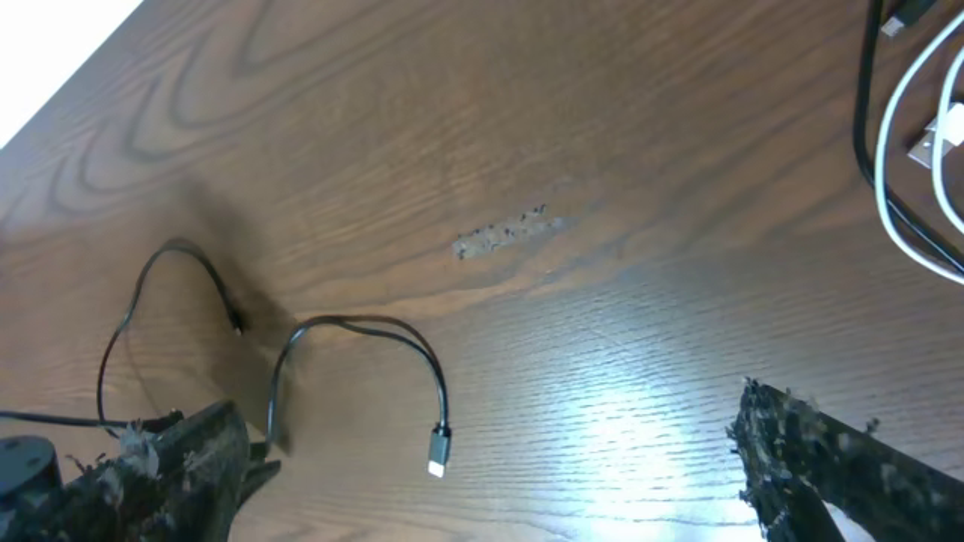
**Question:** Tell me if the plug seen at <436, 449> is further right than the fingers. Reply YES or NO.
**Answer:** NO

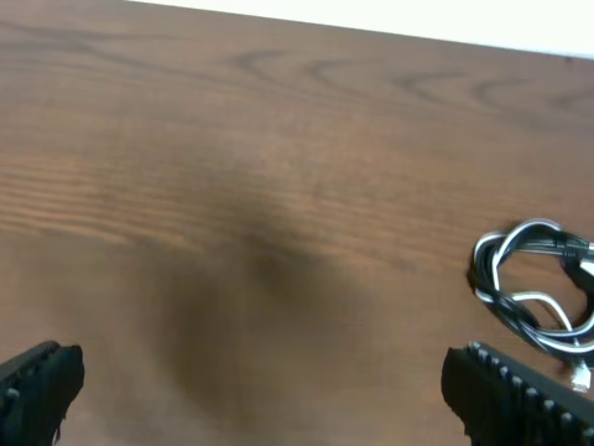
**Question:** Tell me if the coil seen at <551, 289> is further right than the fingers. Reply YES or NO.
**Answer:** YES

